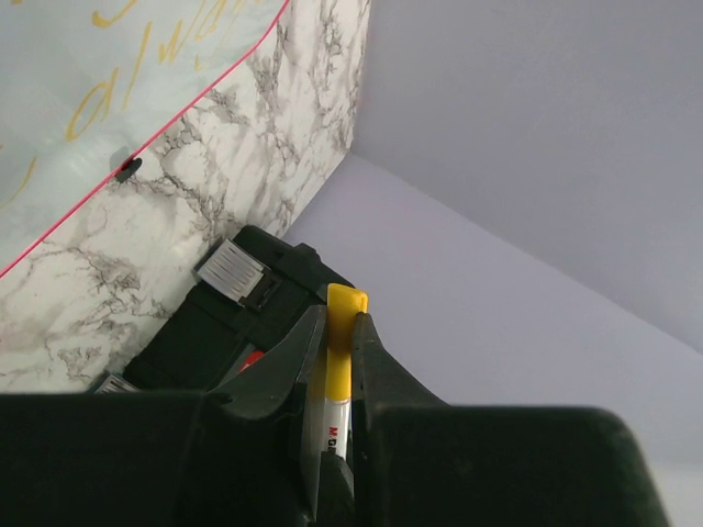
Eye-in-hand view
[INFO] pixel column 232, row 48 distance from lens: 12.5 in
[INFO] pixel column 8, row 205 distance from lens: 7.4 in
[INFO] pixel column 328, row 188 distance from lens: 36.6 in
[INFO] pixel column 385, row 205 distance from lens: 36.6 in
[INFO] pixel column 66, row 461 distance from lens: 1.2 in
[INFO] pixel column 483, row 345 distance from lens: 33.0 in
